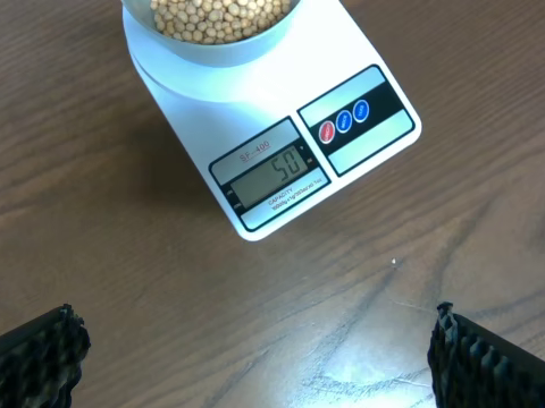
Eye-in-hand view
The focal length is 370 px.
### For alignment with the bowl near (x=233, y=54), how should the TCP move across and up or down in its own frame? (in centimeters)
1.6 centimetres left, 5.6 centimetres up

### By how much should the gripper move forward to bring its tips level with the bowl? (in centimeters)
about 16.2 centimetres

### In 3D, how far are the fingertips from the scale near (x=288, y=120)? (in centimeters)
about 18.7 centimetres

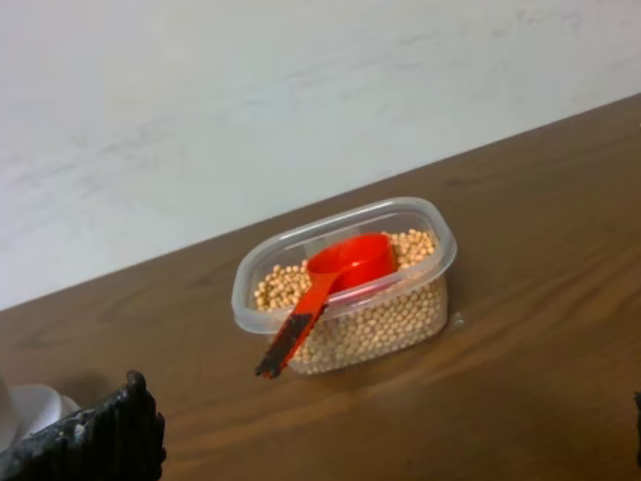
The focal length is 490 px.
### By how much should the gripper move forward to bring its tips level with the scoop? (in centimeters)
about 23.2 centimetres

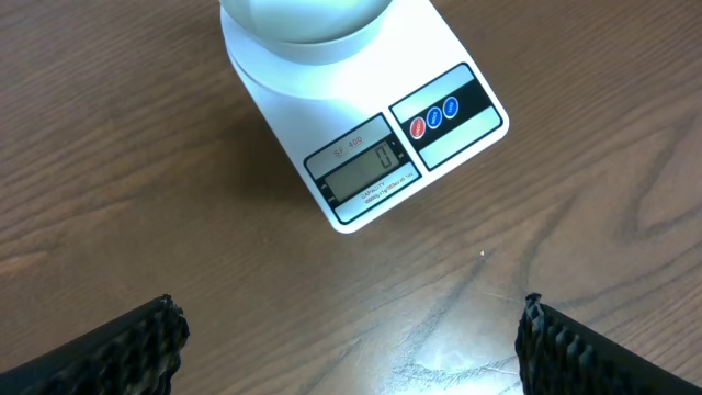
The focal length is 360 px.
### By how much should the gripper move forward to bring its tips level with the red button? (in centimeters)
about 18.3 centimetres

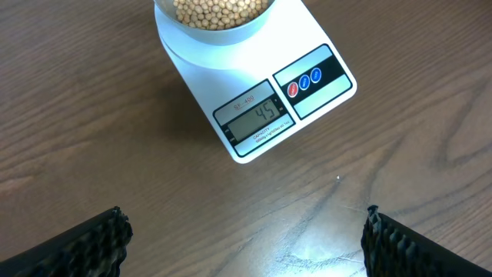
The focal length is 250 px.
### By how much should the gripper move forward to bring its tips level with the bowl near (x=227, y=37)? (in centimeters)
about 16.1 centimetres

